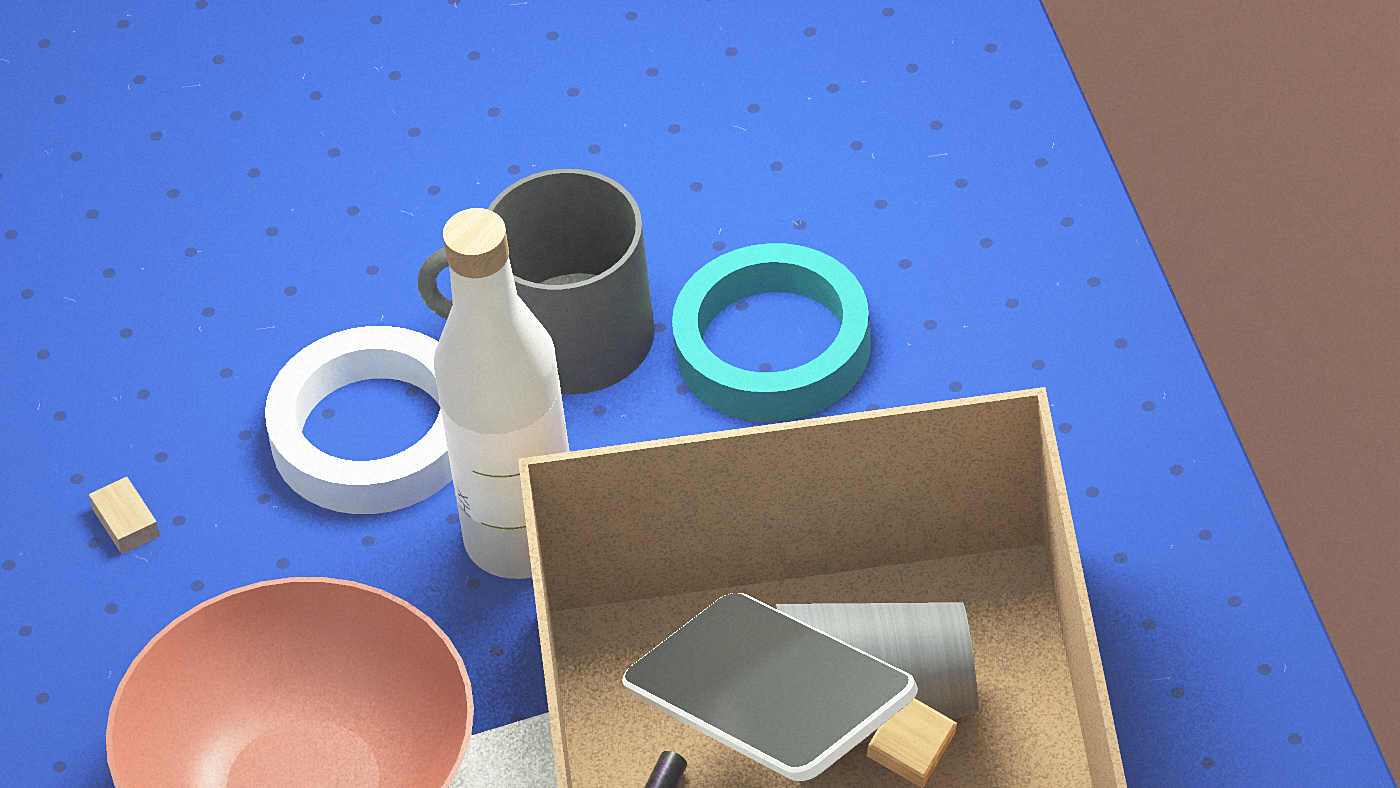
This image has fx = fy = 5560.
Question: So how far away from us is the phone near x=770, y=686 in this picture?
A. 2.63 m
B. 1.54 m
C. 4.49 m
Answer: A.

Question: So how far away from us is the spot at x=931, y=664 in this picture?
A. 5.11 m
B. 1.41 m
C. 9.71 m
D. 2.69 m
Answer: D.

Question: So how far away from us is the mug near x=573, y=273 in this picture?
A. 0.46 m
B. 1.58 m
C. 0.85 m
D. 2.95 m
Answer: D.

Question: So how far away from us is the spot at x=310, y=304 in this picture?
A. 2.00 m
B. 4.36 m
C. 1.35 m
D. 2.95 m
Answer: D.

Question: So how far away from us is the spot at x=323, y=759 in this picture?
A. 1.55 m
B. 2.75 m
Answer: B.

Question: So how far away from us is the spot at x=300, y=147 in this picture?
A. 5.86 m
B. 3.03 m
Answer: B.

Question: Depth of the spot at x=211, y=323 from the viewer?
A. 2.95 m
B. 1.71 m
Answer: A.

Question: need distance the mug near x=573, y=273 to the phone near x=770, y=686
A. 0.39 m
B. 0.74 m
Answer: A.

